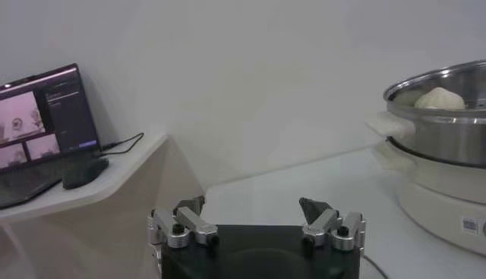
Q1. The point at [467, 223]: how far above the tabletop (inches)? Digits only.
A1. 2.3

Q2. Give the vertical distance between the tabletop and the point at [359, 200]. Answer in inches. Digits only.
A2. 0.0

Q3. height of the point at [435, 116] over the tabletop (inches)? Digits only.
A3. 8.2

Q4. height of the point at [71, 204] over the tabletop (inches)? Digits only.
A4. 7.9

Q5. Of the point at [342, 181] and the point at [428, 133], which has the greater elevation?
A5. point at [428, 133]

